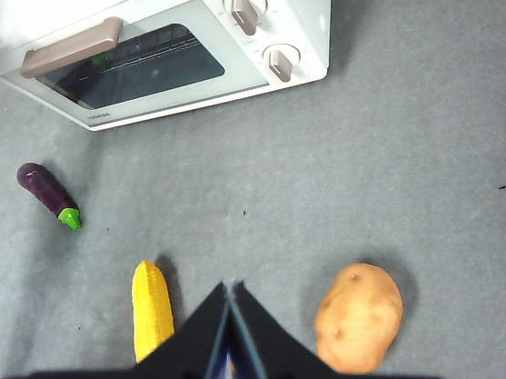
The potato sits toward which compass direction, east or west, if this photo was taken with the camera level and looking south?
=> West.
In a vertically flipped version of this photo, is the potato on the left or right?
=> Right.
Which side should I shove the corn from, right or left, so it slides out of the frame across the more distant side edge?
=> Left.
